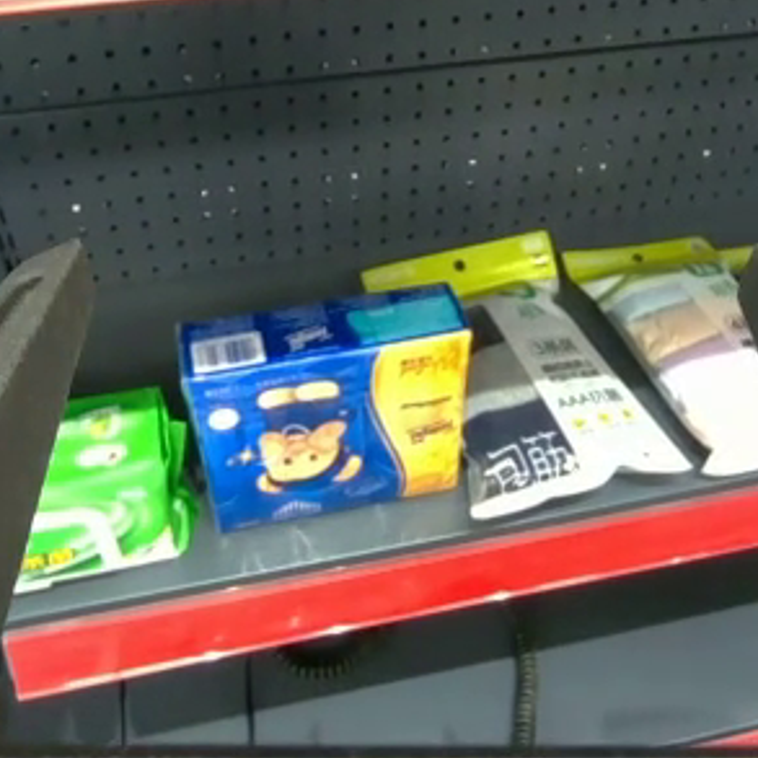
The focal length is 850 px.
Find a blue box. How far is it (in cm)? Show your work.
Location: (324, 397)
Edge pixels: (196, 429), (463, 384)
Span in the image = √((463 - 196)² + (429 - 384)²) = 271 px
Physical span ≈ 15.6 cm
Depth = focal length · physical span / span in the image = 850 · 15.6 / 271 = 48.9 cm
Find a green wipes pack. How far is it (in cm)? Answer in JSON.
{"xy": [91, 510], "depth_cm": 46.3}
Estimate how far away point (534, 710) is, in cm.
83.5
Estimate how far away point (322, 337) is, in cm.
47.1
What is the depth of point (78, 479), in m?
0.457
